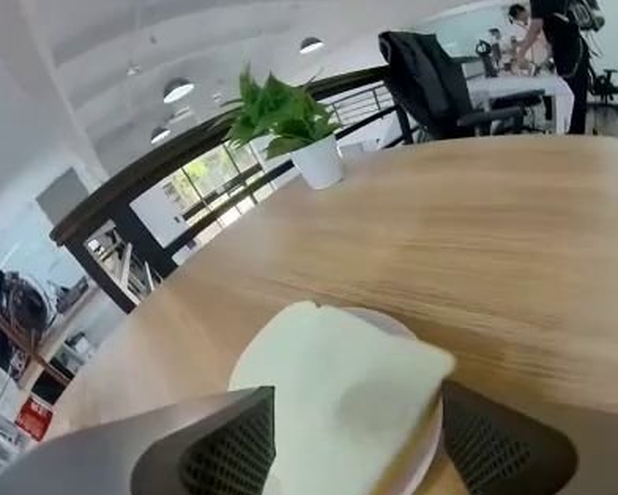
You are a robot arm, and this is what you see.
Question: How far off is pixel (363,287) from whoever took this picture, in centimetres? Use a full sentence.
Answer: The distance between the lens and pixel (363,287) is 22.0 centimetres.

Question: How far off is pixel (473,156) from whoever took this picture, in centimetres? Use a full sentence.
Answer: The distance between the lens and pixel (473,156) is 35.0 centimetres.

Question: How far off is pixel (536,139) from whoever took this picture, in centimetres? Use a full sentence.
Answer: The distance between the lens and pixel (536,139) is 30.8 centimetres.

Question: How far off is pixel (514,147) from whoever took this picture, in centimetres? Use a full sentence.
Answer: The distance between the lens and pixel (514,147) is 31.8 centimetres.

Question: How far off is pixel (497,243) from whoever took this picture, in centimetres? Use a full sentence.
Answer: The distance between the lens and pixel (497,243) is 17.9 centimetres.

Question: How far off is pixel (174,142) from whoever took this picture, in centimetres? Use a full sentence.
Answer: The distance between the lens and pixel (174,142) is 64.8 centimetres.

